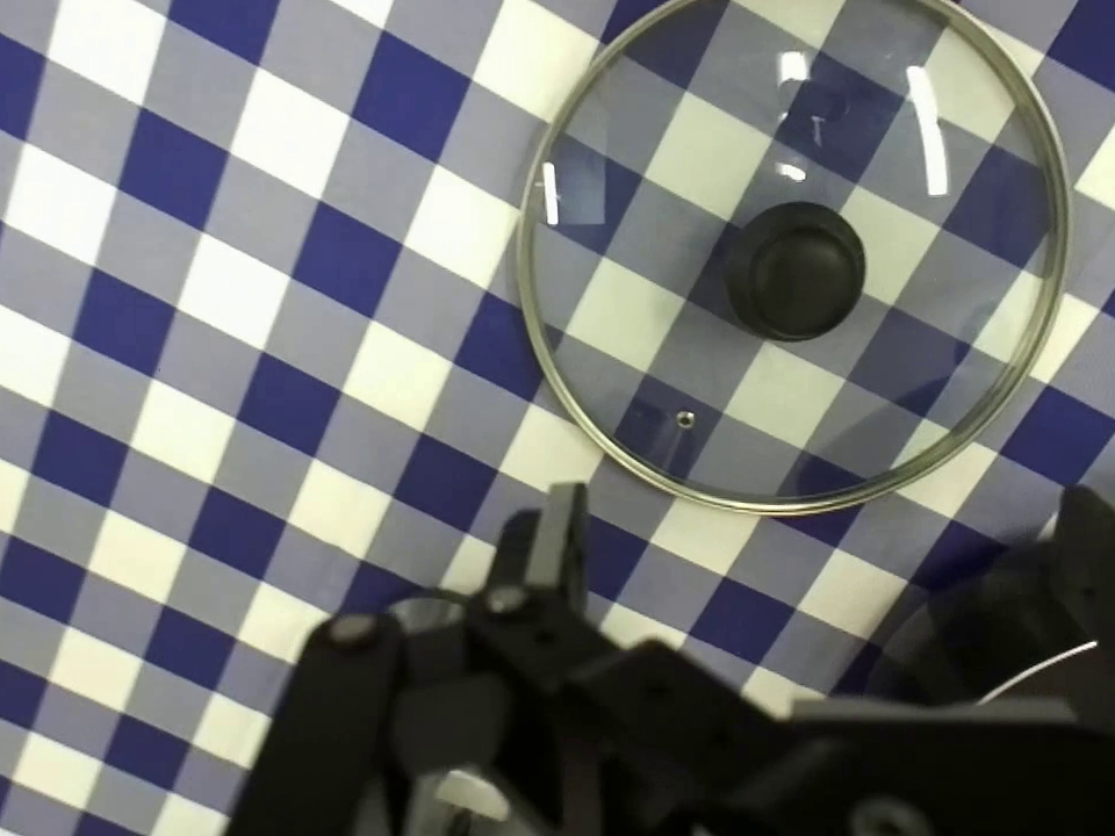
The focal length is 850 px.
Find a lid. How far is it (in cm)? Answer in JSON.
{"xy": [792, 274], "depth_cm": 36.0}
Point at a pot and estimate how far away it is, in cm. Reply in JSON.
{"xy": [987, 633], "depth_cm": 39.6}
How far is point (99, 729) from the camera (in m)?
0.510
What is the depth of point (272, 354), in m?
0.435
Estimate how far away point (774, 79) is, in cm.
38.6
